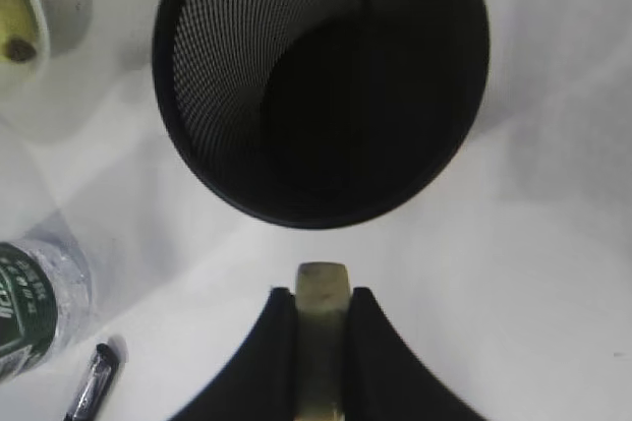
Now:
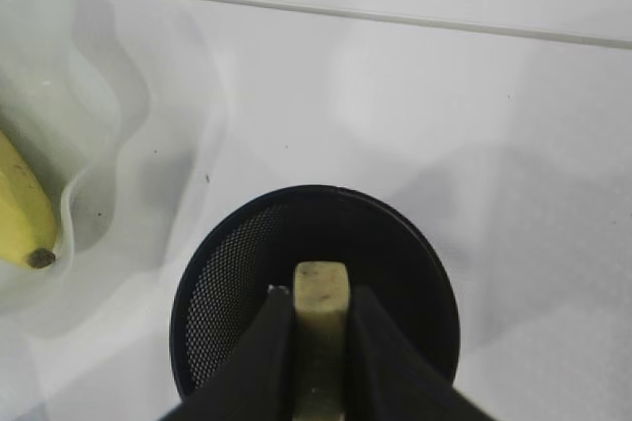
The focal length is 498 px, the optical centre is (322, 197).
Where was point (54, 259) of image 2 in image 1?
[34, 53]
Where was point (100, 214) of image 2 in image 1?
[78, 8]
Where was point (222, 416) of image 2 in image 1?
on the gripper
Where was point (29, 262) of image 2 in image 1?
[6, 55]
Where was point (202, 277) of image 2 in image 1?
[184, 16]
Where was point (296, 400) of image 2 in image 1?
on the gripper
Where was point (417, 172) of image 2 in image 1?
out of view
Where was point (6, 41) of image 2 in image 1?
out of view
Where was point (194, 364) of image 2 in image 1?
[189, 115]
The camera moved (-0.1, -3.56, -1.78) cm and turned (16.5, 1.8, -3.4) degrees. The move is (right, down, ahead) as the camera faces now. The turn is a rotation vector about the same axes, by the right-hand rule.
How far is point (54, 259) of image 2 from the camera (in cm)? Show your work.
In image 1: (34, 53)
Lens distortion: small
Corrected for the turn = (34, 53) rotated by (-16.5, -1.8, 3.4) degrees = (31, 182)
Disparity in y = 182 - 259 = -77 px
Pixels from centre = 182 - 197 = -15 px
Depth = (focal length · move down - pixels from centre · move ahead) / disparity = (498 · (-3.56) - (-15) · (-1.78)) / (-77) = (-1772.88 - 26.7) / (-77) = -1799.58 / (-77) = 23.4 cm
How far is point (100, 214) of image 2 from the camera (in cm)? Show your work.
In image 1: (78, 8)
Lens distortion: small
Corrected for the turn = (78, 8) rotated by (-16.5, -1.8, 3.4) degrees = (82, 145)
Disparity in y = 145 - 214 = -69 px
Pixels from centre = 145 - 197 = -52 px
Depth = (focal length · move down - pixels from centre · move ahead) / disparity = (498 · (-3.56) - (-52) · (-1.78)) / (-69) = (-1772.88 - 92.56) / (-69) = -1865.44 / (-69) = 27.0 cm
